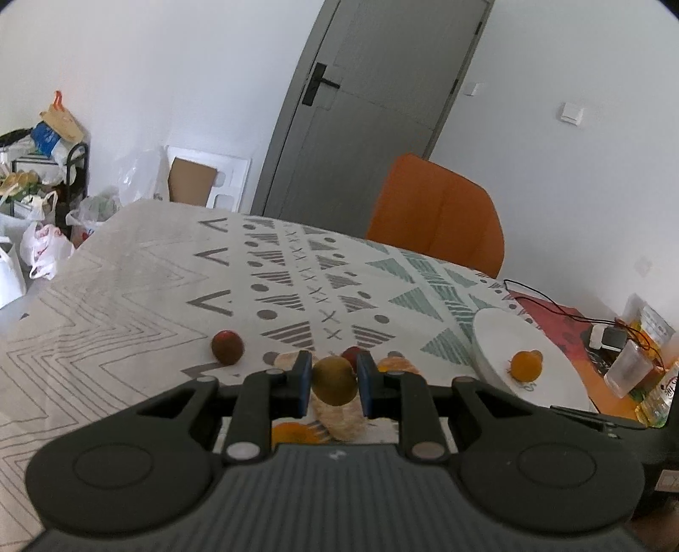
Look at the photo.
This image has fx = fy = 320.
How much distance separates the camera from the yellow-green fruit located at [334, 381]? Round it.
13 cm
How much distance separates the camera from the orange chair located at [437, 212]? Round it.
85 cm
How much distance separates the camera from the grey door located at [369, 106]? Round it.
147 cm
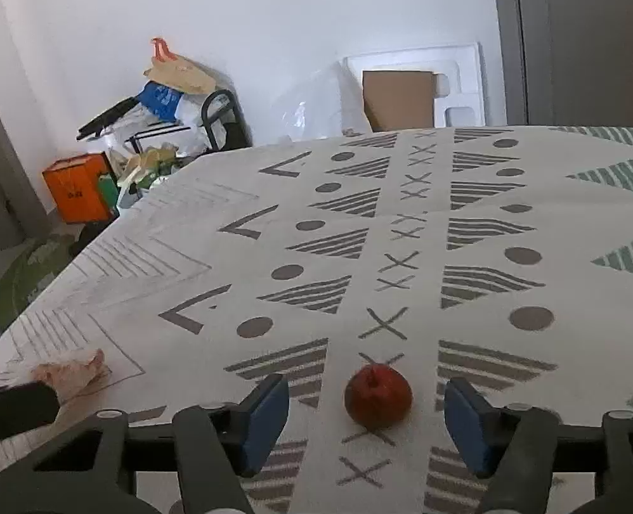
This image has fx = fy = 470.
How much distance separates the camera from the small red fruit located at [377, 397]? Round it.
17 cm
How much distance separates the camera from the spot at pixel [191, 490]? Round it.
6 cm
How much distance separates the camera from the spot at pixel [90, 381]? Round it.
23 cm
